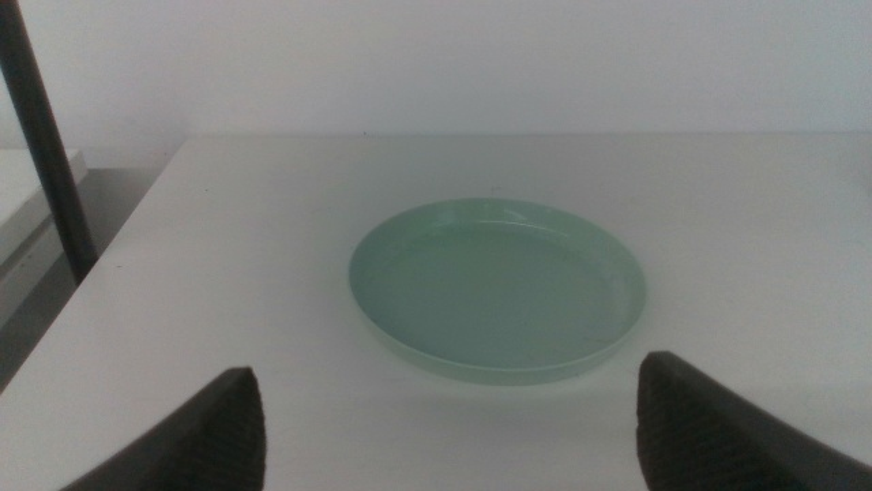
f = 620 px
Tell me the sideways distance I'd have to cover to line up with the dark pole seen at <22, 77>.
[A] 24.3 cm right [B] 24.3 cm left
[B]
Would the hand remain short of the dark pole seen at <22, 77> following a 20 cm forward move along its axis?
[A] Yes [B] No
[A]
